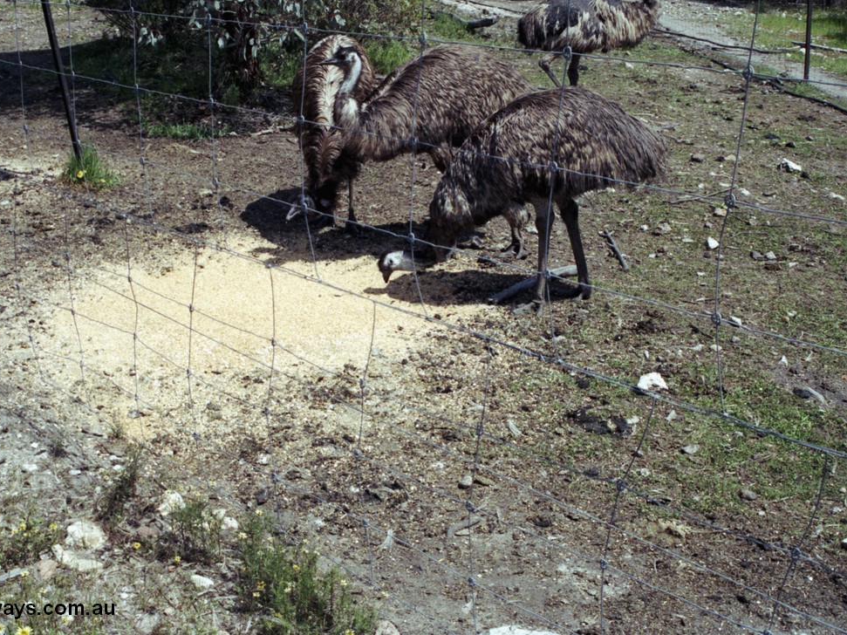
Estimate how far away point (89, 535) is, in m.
4.03
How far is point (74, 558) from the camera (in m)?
3.88
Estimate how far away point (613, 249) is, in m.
7.30
